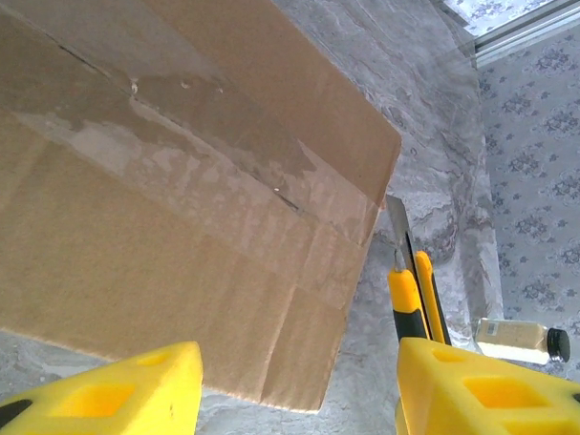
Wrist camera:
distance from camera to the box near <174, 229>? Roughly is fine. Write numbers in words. Eleven centimetres.
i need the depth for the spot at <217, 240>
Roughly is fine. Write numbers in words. Twelve centimetres.
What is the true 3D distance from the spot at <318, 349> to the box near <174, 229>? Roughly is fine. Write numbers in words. Seven centimetres.
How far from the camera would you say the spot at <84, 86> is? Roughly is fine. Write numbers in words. Ten centimetres.
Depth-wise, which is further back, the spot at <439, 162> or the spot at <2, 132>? The spot at <439, 162>.
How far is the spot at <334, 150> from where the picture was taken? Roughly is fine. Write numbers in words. Fifteen centimetres.
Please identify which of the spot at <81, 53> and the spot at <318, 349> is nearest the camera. The spot at <81, 53>.
